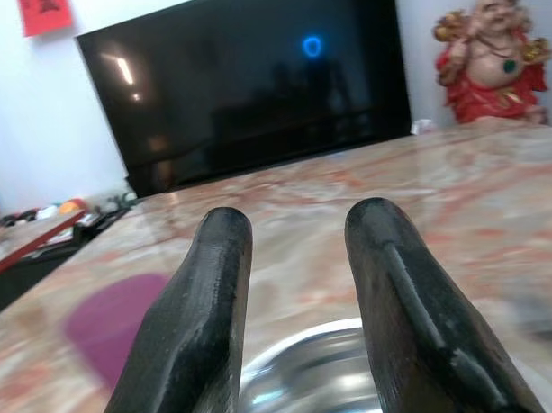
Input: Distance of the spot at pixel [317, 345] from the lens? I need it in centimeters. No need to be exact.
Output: ~20 centimeters.
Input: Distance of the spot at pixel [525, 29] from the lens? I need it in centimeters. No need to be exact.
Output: ~106 centimeters.
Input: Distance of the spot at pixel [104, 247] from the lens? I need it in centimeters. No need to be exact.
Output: ~63 centimeters.
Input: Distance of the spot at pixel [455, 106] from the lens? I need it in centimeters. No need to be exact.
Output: ~116 centimeters.
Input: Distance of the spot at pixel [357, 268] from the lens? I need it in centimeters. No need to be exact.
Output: ~10 centimeters.
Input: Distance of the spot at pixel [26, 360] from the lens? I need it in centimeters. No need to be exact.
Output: ~35 centimeters.
